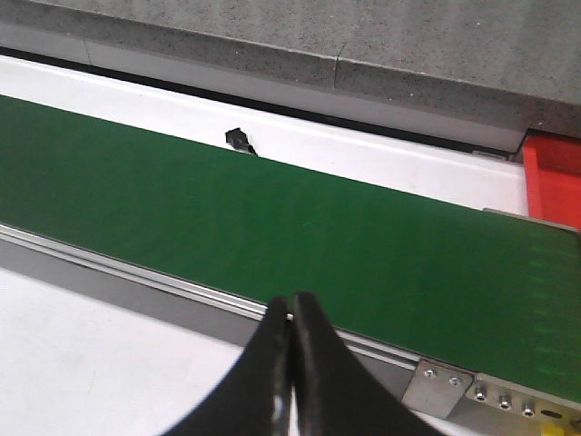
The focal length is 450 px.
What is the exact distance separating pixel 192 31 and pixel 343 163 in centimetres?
24.4

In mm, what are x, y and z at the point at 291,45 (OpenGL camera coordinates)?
(5, 189, -525)

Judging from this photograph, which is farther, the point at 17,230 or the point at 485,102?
the point at 485,102

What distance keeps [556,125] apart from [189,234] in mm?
399

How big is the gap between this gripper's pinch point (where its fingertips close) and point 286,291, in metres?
0.202

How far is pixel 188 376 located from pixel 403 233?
0.200 meters

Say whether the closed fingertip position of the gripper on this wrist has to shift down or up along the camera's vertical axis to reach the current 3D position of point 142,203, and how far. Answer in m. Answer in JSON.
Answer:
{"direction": "up", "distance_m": 0.035}

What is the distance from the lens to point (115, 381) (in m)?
0.339

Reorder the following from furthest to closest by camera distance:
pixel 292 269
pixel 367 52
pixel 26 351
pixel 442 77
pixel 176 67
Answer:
1. pixel 176 67
2. pixel 367 52
3. pixel 442 77
4. pixel 26 351
5. pixel 292 269

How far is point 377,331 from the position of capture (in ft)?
0.973

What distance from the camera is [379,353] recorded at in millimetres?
298

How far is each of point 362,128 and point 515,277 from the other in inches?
11.57

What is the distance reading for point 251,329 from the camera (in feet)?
1.105

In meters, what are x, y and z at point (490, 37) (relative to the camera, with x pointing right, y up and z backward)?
(0.250, 0.209, -0.556)

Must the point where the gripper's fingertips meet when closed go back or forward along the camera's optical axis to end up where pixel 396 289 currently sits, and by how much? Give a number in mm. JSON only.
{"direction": "forward", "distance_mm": 204}

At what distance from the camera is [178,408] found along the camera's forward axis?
12.86 inches

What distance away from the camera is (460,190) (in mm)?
499

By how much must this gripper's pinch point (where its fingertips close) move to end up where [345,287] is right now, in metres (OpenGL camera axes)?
(0.038, -0.025, -0.203)

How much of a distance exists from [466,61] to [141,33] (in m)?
0.396

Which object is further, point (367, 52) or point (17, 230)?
point (367, 52)

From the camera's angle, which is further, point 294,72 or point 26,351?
point 294,72

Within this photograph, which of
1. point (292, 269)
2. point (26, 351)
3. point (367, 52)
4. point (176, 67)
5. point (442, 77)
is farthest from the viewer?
point (176, 67)

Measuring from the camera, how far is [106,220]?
0.357 meters

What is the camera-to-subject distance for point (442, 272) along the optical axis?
332 mm

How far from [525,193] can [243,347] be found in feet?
1.151

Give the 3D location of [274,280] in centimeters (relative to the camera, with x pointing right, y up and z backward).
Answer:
(-0.9, -5.2, -32.2)

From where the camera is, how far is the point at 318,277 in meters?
0.325
